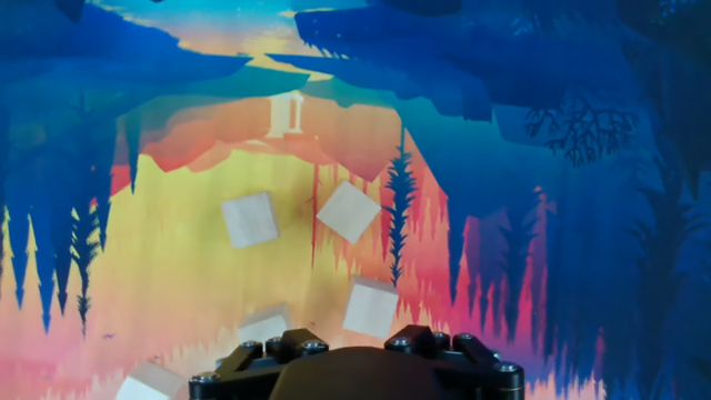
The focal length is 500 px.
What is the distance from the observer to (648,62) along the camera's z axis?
352 millimetres

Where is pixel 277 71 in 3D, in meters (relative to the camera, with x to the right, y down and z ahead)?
(-0.055, -0.091, 0.336)

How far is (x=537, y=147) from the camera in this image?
35.1 centimetres

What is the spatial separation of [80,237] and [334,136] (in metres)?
0.183

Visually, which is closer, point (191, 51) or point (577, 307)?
point (191, 51)

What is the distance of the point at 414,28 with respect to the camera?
1.113 feet

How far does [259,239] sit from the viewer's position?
317mm

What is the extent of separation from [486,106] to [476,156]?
35mm

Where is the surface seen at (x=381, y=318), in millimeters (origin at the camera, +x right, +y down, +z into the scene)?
(14, 72, 326)

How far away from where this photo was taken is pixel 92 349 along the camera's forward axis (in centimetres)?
34.2

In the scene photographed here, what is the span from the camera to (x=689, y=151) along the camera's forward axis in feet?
1.179

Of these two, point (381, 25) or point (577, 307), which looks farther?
point (577, 307)

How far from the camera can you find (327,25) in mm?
336

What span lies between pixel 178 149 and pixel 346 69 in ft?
0.408

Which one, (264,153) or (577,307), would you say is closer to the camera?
(264,153)

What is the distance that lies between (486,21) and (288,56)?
13.6 centimetres

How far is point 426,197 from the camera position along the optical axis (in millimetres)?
350

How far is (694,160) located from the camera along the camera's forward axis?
36.0 cm

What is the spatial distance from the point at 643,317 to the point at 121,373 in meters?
0.372

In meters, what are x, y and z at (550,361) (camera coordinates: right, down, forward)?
(0.138, 0.112, 0.365)

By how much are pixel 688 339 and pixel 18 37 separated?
51.1 cm
